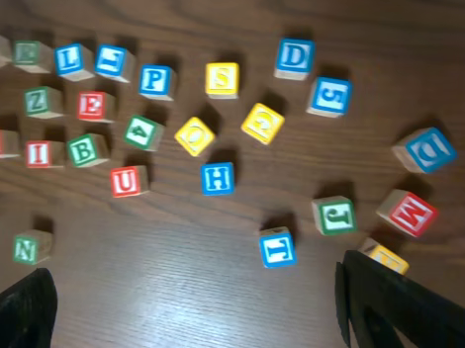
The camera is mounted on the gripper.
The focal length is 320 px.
Can I get the width of the yellow cube at pixel (195,135)?

~3.2 centimetres

how far away is the yellow cube at pixel (195,135) from the camera in this shot

~32.2 centimetres

How much is the distance from the yellow cube at pixel (195,135) to the block at pixel (263,122)?

~6.8 centimetres

